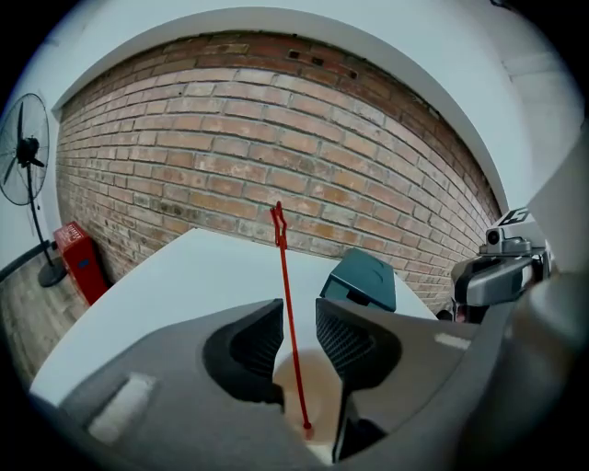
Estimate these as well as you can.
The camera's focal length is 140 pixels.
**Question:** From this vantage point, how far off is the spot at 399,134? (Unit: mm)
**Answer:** Somewhere near 341 millimetres.

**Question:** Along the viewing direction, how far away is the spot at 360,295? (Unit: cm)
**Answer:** I'd estimate 24.6 centimetres.

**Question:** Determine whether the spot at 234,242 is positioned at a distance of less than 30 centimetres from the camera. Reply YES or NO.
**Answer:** NO

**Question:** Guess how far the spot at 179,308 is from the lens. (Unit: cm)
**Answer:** The spot at 179,308 sits about 17.0 centimetres away.

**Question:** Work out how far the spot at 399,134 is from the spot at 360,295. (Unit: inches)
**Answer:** 20.3 inches

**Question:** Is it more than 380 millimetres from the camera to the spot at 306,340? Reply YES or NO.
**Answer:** NO

